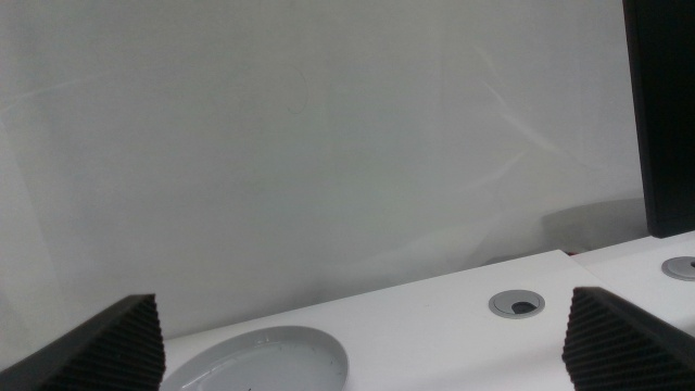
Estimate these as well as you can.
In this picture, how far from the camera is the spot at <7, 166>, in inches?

20.6 inches

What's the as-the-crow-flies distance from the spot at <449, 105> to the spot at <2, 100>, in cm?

49.0 centimetres

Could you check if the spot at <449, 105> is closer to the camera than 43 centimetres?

No

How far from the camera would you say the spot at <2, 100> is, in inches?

20.0 inches

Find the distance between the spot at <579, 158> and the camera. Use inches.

26.0 inches

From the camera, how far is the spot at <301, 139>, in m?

0.573 metres

